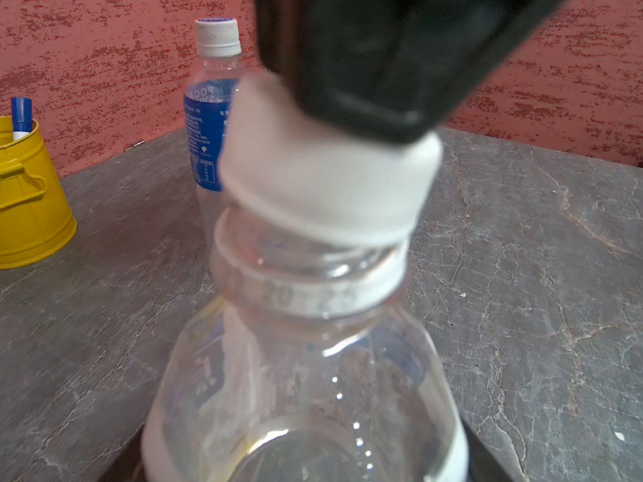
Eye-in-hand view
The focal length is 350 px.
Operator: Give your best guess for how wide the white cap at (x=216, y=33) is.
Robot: 3.0 cm
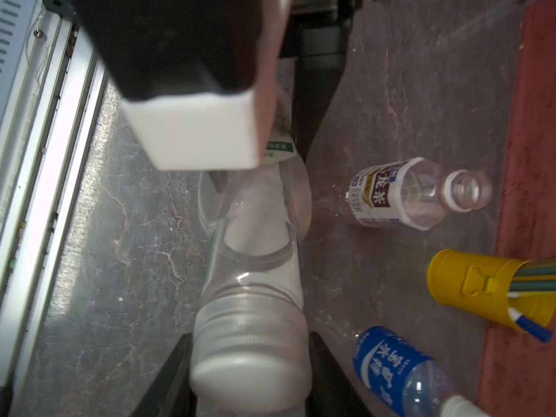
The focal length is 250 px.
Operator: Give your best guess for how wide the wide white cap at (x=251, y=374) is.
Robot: 3.6 cm
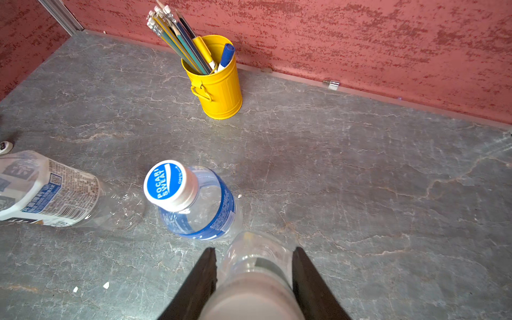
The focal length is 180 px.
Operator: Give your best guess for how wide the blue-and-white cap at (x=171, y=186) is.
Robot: 3.6 cm
